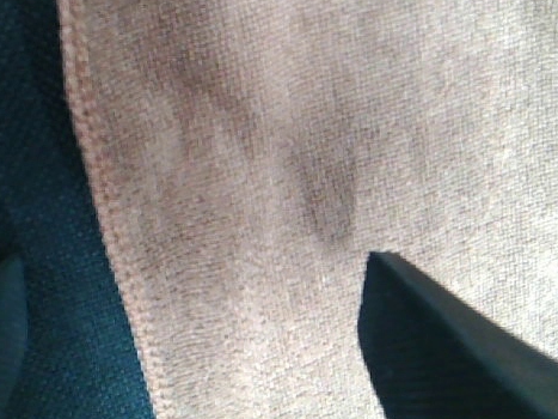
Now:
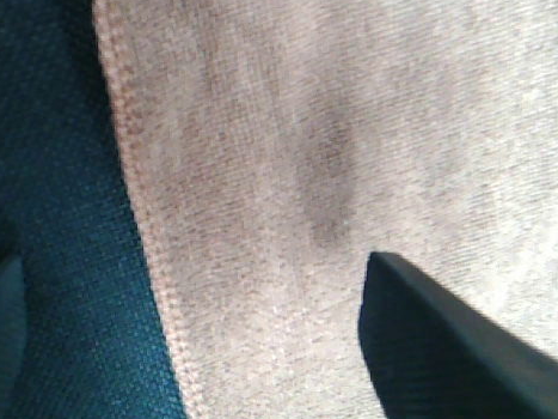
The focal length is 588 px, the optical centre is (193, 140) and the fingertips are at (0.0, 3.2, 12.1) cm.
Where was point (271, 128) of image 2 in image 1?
[248, 191]
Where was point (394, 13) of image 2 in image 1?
[361, 79]
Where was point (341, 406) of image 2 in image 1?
out of view
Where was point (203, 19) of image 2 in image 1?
[178, 89]
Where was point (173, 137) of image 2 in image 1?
[153, 200]
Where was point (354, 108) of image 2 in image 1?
[327, 168]
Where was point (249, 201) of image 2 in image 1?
[228, 262]
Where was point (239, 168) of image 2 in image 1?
[218, 230]
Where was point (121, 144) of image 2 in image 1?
[99, 209]
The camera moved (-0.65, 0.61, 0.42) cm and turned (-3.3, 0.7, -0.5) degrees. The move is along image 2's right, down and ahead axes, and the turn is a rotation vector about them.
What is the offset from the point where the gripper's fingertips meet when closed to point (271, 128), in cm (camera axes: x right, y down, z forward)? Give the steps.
Same point in image 1: (248, 191)
Lens distortion: small
With the camera's turn undone = (248, 191) rotated by (3.3, -0.7, 0.5) degrees = (240, 157)
Shift in x = 240 - 271 = -31 px
Pixels from centre = 240 - 193 = 47 px
Depth = (focal length * move right - pixels from centre * move ahead) / shift = (588 * (-0.65) - 47 * 0.42) / (-31) = (-382.2 - 19.74) / (-31) = -401.94 / (-31) = 13.0 cm
Right of the camera = (x - centre x) * depth / focal length = (271 - 193) * 13.0 / 588 = 1.7 cm
Down from the camera = (y - centre y) * depth / focal length = (128 - 140) * 13.0 / 588 = -0.3 cm
Offset = (right, down, depth) - fingertips = (1.7, -0.3, 13.0) - (0.0, 3.2, 12.1) = (1.7, -3.5, 0.9) cm
Between the fingers? no
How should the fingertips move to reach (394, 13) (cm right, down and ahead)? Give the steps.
Same point in image 1: (361, 79)
Lens distortion: small
With the camera's turn undone = (361, 79) rotated by (3.3, -0.7, 0.5) degrees = (355, 46)
Shift in x = 355 - 394 = -39 px
Pixels from centre = 355 - 193 = 162 px
Depth = (focal length * move right - pixels from centre * move ahead) / shift = (588 * (-0.65) - 162 * 0.42) / (-39) = (-382.2 - 68.04) / (-39) = -450.24 / (-39) = 11.5 cm
Right of the camera = (x - centre x) * depth / focal length = (394 - 193) * 11.5 / 588 = 3.9 cm
Down from the camera = (y - centre y) * depth / focal length = (13 - 140) * 11.5 / 588 = -2.5 cm
Offset = (right, down, depth) - fingertips = (3.9, -2.5, 11.5) - (0.0, 3.2, 12.1) = (3.9, -5.7, -0.6) cm
Between the fingers? no
